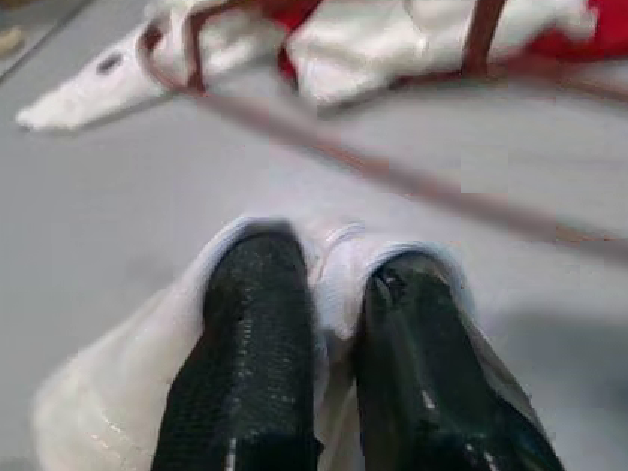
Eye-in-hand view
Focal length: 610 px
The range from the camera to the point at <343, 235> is ninety-five millimetres.
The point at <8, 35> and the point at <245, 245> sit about eight hundred forty-eight millimetres from each other.
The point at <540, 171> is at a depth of three hundred twenty-two millimetres.
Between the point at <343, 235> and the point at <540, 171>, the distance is two hundred fifty-five millimetres.
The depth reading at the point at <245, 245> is eighty-five millimetres.
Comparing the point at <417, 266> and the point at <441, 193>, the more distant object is the point at <441, 193>.
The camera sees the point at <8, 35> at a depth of seven hundred eighty-three millimetres.
